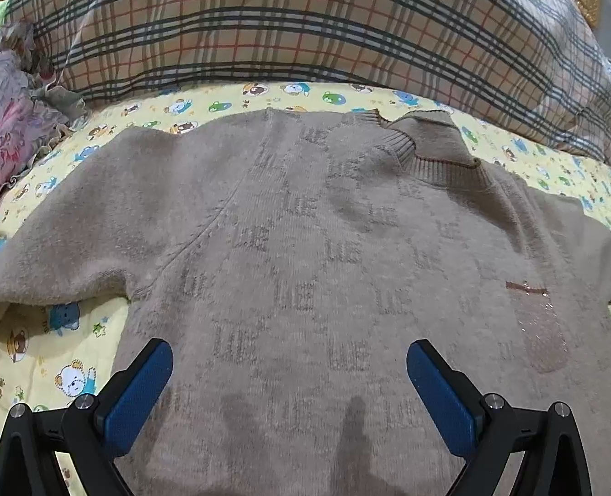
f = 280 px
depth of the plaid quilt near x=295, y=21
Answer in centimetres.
27.5 cm
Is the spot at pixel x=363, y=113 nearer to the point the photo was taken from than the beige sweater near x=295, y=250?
no
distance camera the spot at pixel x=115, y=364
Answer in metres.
0.135 m
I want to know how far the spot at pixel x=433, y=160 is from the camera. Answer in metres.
0.253 m
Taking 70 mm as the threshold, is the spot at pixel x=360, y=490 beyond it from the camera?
yes
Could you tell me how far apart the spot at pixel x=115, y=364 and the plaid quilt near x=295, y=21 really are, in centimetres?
40.6 cm
